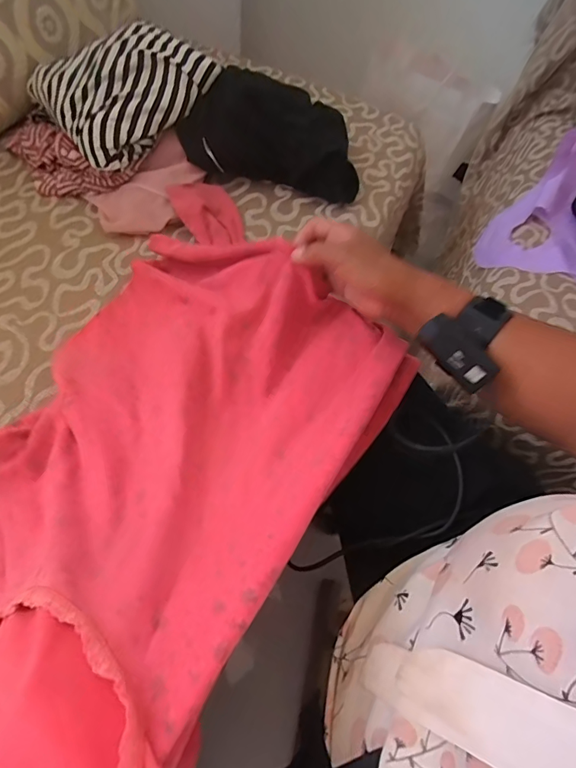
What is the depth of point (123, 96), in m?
0.53
